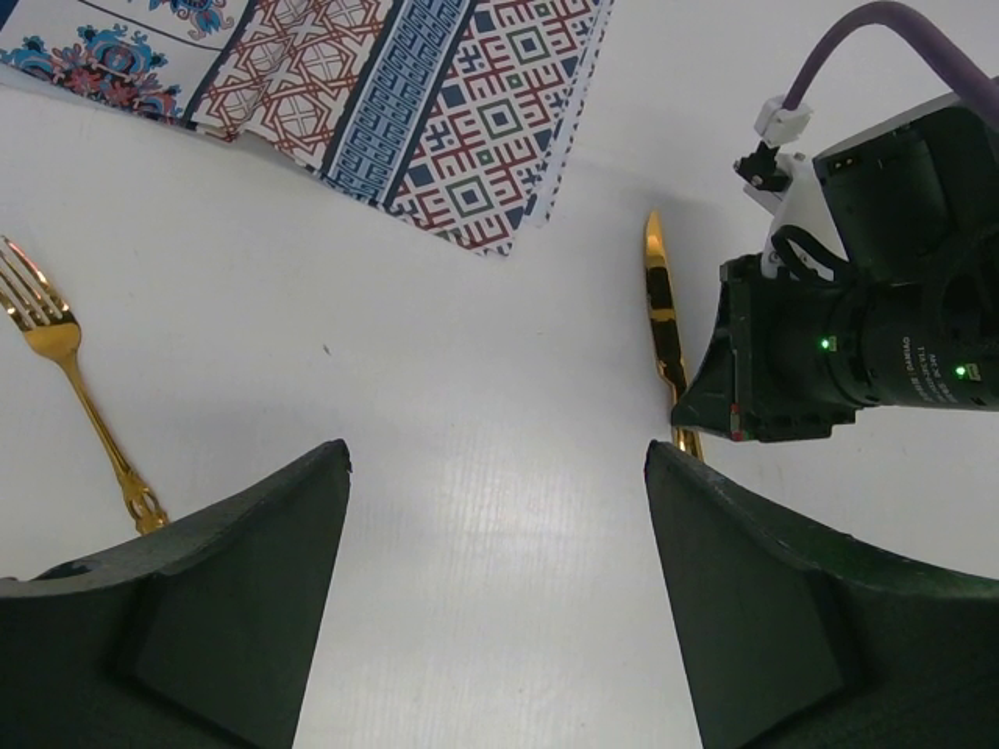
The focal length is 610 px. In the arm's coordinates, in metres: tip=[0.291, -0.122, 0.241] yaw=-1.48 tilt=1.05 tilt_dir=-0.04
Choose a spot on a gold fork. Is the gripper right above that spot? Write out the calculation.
Gold fork: at (50, 328)
Where the gripper would land: (418, 469)
Error right in the picture ≈ -0.205 m
Error up in the picture ≈ 0.076 m
Picture right, in the arm's axes = (cos(yaw), sin(yaw)) = (cos(-1.48), sin(-1.48)) = (0.091, -0.996)
Picture up, in the arm's axes = (-sin(yaw), cos(yaw)) = (0.996, 0.091)
Move = error right × picture right + error up × picture up = -0.205 × (0.091, -0.996) + 0.076 × (0.996, 0.091) = (0.057, 0.211) m
Goal = tip + move = (0.291, -0.122) + (0.057, 0.211) = (0.348, 0.089) m
Distance to move = √(0.057² + 0.211²) = 0.219 m
Lined up (within 0.02 m)? 0.219 ≥ 0.02, so no
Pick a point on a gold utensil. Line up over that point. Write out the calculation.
Gold utensil: at (657, 264)
Where the gripper would land: (418, 469)
Error right in the picture ≈ 0.160 m
Error up in the picture ≈ 0.140 m
Picture right, in the arm's axes = (cos(yaw), sin(yaw)) = (cos(-1.48), sin(-1.48)) = (0.091, -0.996)
Picture up, in the arm's axes = (-sin(yaw), cos(yaw)) = (0.996, 0.091)
Move = error right × picture right + error up × picture up = 0.160 × (0.091, -0.996) + 0.140 × (0.996, 0.091) = (0.154, -0.147) m
Goal = tip + move = (0.291, -0.122) + (0.154, -0.147) = (0.445, -0.269) m
Distance to move = √(0.154² + (-0.147)²) = 0.213 m
Lined up to begin with (within 0.02 m)? 0.213 ≥ 0.02, so no
